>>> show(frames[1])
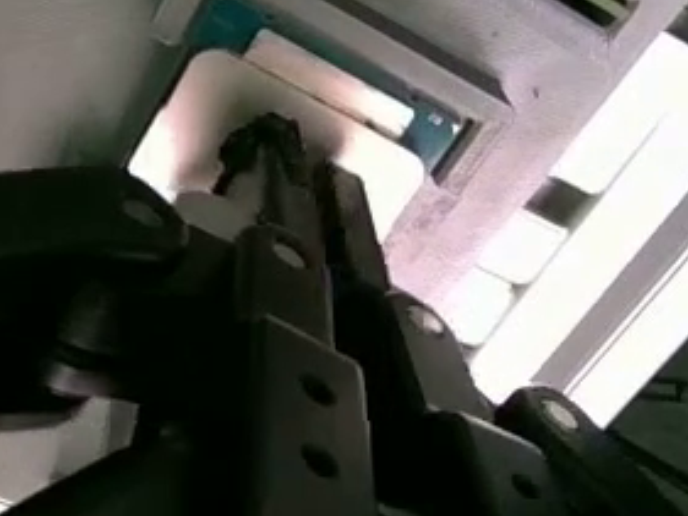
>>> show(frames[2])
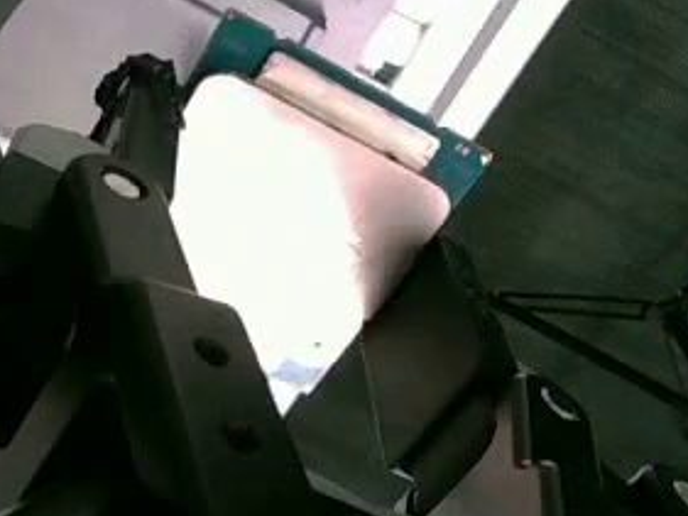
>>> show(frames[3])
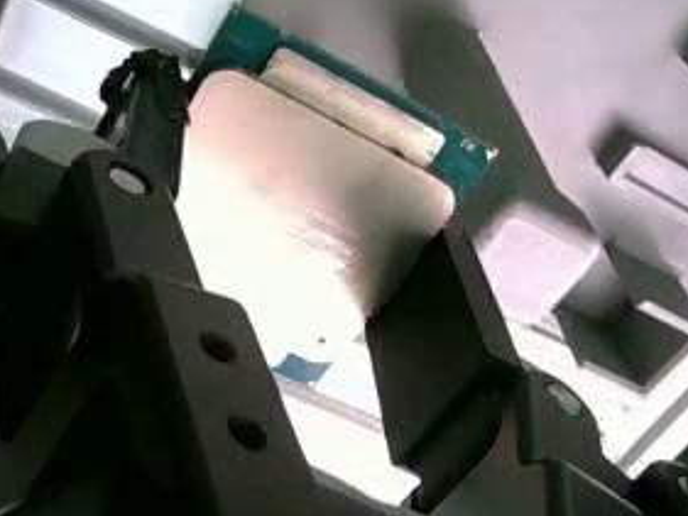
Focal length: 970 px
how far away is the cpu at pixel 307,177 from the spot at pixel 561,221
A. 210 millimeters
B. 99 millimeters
B
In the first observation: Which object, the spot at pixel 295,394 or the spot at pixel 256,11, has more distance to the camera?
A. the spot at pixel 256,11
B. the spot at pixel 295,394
A
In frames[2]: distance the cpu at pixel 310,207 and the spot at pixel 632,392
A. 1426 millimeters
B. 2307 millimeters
A
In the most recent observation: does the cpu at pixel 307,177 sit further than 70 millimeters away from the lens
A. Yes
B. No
A
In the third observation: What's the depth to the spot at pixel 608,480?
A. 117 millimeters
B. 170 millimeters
A
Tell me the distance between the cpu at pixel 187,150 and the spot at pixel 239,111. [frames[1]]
11 millimeters
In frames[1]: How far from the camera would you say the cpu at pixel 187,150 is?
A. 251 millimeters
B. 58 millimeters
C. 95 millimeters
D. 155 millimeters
D
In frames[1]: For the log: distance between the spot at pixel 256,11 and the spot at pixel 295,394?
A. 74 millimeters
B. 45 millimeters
A
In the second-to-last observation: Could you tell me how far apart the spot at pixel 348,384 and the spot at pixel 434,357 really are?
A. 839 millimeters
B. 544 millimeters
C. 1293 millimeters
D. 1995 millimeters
C
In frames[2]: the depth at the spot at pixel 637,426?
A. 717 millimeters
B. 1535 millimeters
B
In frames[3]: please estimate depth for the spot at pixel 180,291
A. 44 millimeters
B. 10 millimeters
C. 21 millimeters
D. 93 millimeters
D
